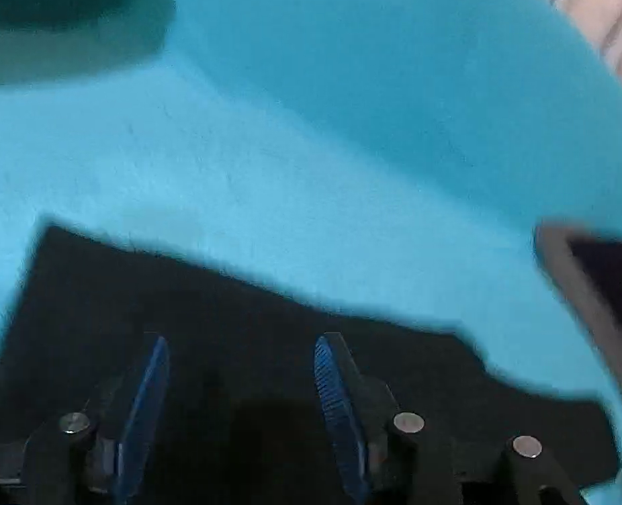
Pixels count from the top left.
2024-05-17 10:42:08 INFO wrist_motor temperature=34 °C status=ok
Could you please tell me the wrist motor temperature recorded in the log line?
34 °C
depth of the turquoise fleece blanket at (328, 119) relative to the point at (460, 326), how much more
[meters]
0.210 m.
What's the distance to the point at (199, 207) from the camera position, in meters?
0.308 m.
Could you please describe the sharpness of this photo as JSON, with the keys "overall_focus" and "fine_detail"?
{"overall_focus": "soft", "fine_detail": "limited"}
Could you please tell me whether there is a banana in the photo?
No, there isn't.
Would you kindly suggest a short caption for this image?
Open gripper above turquoise fabric
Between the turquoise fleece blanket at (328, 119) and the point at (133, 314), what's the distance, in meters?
0.485 m.
